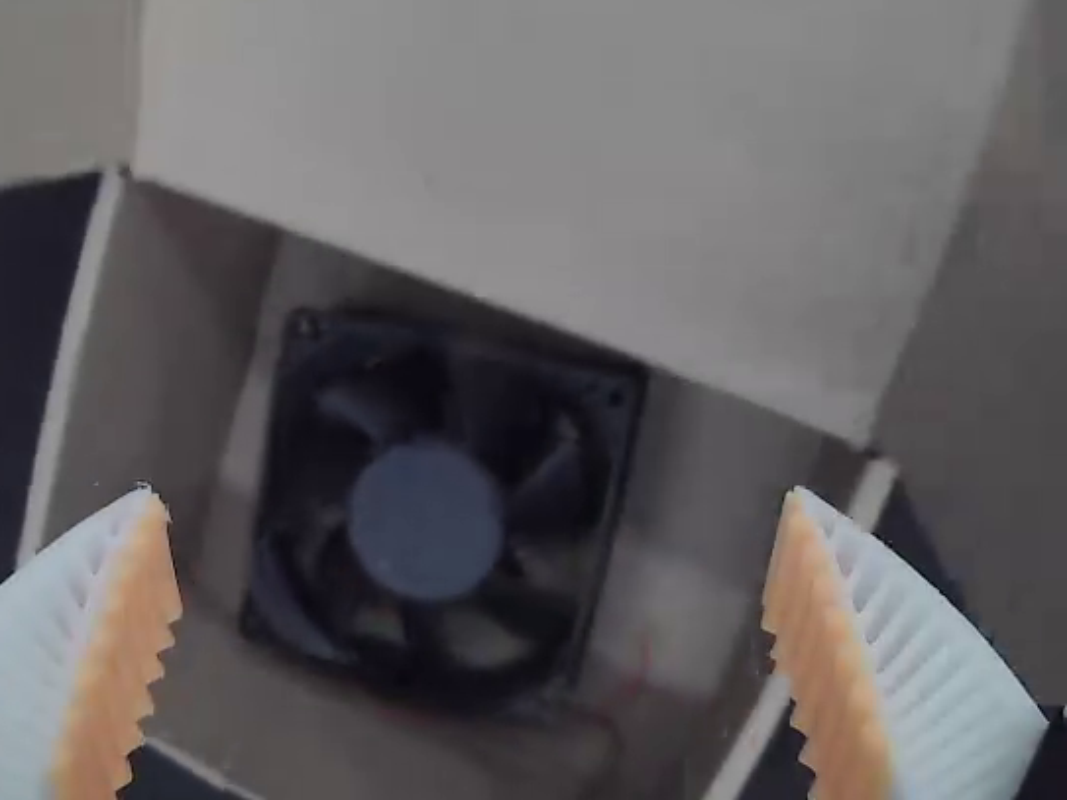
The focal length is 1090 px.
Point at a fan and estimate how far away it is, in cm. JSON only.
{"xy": [435, 525], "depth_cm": 27.3}
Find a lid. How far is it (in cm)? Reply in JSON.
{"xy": [582, 93], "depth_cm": 17.9}
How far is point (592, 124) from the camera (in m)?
0.181
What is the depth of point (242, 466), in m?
0.318
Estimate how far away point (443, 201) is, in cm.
19.6
